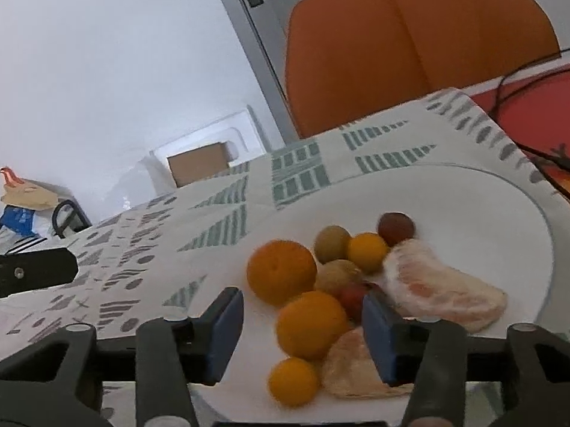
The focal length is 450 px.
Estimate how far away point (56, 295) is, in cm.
44.0
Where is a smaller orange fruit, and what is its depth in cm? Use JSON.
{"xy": [292, 381], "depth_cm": 20.1}
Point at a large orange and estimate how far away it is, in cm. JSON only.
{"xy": [282, 270], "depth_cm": 26.7}
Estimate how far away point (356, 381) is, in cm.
19.7
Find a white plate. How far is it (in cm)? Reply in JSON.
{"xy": [483, 226], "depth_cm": 24.3}
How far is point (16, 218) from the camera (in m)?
1.714
